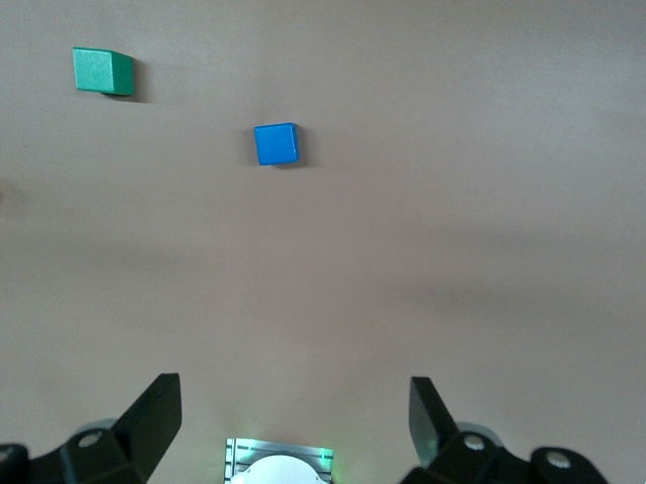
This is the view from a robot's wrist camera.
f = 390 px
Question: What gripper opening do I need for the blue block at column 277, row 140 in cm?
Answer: Roughly 5.3 cm

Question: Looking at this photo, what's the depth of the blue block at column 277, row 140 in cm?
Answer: Roughly 50.5 cm

